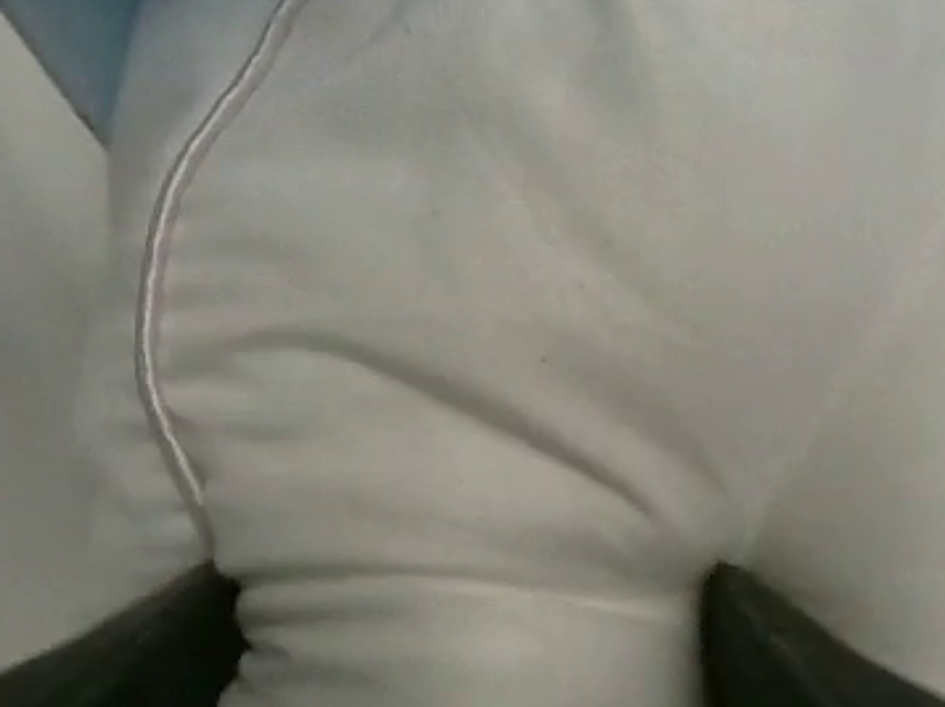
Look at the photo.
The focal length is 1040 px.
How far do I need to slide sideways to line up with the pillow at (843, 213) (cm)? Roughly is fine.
right: 5

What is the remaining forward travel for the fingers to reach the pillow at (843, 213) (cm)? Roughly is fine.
4

